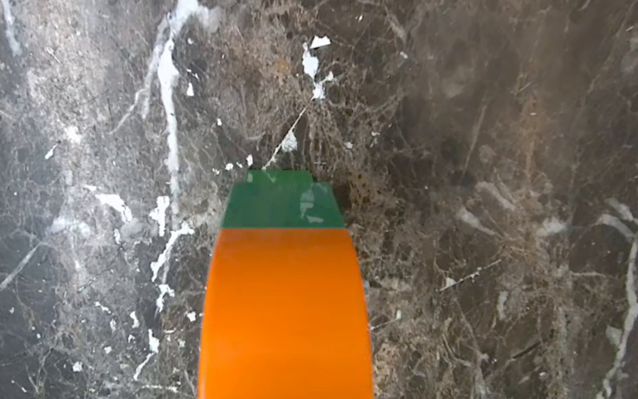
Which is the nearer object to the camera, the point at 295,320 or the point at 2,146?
the point at 295,320

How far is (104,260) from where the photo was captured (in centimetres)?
22.9

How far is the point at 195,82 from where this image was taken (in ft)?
0.682

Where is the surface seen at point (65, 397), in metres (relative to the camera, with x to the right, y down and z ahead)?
(-0.141, 0.102, 0.249)

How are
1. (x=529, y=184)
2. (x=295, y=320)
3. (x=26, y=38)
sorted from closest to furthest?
(x=295, y=320) < (x=26, y=38) < (x=529, y=184)

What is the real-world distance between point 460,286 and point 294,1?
0.528ft

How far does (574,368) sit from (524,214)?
96 mm

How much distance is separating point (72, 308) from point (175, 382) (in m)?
0.067

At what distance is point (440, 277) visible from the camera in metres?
0.251

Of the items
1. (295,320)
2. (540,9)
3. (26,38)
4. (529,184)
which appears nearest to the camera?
(295,320)

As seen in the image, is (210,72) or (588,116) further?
(588,116)

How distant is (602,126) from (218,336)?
22.5cm

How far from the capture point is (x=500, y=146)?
23.3 cm

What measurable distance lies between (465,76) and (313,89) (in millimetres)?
72

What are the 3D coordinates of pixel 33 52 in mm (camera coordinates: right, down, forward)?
(-131, -63, 196)

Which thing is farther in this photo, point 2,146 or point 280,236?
point 2,146

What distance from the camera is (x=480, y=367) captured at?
10.63 inches

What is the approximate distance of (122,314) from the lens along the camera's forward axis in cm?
23.8

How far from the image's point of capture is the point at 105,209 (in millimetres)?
221

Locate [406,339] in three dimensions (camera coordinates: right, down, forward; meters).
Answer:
(0.047, 0.071, 0.260)

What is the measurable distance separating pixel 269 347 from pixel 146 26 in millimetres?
164

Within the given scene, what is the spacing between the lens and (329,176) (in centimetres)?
22.8

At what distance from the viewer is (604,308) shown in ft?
0.876
